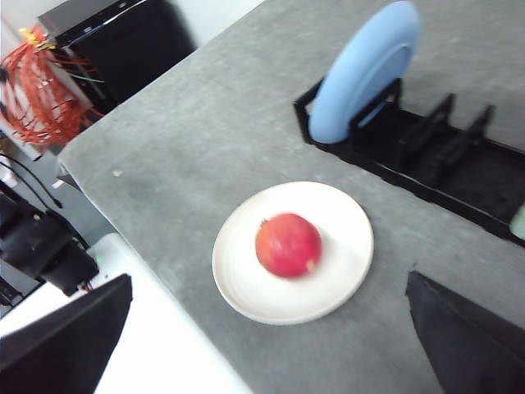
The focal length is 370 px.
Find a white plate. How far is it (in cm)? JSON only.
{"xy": [268, 299], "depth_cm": 43.7}
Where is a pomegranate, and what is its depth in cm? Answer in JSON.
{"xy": [287, 240], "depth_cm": 41.0}
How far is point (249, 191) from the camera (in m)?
0.570
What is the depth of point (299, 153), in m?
0.592
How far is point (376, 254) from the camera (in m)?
0.444
